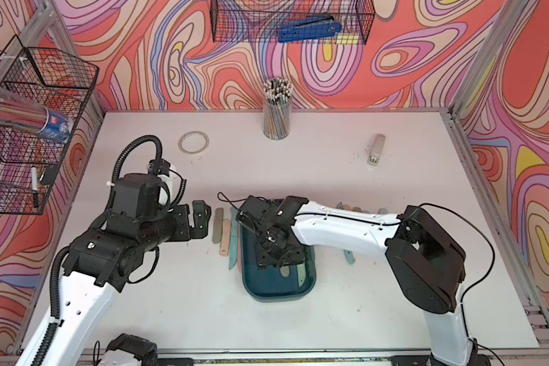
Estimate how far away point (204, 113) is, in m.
1.26
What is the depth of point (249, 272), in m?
0.88
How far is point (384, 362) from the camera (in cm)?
77.8
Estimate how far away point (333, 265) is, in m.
0.91
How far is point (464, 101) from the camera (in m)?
1.22
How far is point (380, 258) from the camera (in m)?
0.54
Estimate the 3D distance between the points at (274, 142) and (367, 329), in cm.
56.8
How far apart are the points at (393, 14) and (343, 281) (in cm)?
71.6
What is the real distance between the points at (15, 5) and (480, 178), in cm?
131.3
